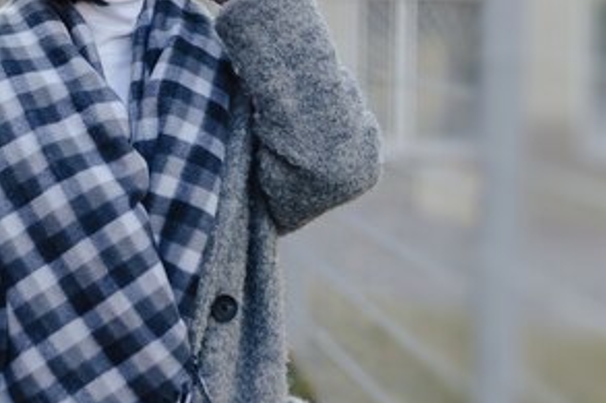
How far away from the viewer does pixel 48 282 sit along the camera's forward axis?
229 cm

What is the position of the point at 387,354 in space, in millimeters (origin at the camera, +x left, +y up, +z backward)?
(-182, -328, -4428)

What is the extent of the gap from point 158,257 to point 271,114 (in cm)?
22

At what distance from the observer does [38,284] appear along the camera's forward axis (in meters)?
2.29

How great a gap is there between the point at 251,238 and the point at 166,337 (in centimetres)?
21

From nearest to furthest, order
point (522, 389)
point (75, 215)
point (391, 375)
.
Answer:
point (75, 215) → point (522, 389) → point (391, 375)

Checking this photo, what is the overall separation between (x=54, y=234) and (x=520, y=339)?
1.45 m

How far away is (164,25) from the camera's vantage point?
7.89ft

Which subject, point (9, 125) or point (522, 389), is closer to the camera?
point (9, 125)

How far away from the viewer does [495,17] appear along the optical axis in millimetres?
3532

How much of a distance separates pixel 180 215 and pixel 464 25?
1870mm

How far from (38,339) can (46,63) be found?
1.04ft

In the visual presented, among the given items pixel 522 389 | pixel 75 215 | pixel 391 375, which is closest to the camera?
pixel 75 215

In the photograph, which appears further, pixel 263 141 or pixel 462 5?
pixel 462 5

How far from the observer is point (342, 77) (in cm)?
240

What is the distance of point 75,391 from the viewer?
7.55ft

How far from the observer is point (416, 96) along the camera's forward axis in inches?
169

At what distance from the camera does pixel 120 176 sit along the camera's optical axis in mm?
2292

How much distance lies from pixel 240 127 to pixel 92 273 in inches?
10.3

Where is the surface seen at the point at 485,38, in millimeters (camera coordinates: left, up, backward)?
(-315, 283, -3564)

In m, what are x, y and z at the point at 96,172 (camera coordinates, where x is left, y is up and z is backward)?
(0.23, 0.03, -2.28)

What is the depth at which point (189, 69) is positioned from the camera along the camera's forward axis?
2368 mm

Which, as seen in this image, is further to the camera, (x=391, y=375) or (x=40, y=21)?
(x=391, y=375)
